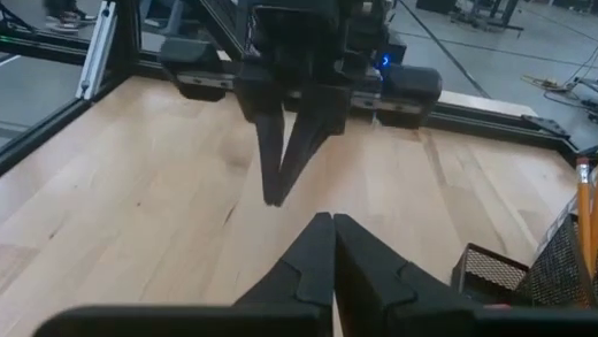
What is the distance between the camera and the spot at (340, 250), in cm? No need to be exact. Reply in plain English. Estimated at 8 cm.
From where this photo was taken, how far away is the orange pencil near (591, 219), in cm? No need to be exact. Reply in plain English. About 27 cm from the camera.
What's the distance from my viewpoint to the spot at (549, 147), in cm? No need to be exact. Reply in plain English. 61 cm, roughly.
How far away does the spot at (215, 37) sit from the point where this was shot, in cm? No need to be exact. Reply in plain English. Around 56 cm.
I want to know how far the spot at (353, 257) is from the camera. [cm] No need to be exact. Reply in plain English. Its depth is about 8 cm.
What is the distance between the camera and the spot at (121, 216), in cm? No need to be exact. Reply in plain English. Depth: 34 cm.
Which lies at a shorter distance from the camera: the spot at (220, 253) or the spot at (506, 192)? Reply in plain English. The spot at (220, 253) is closer to the camera.
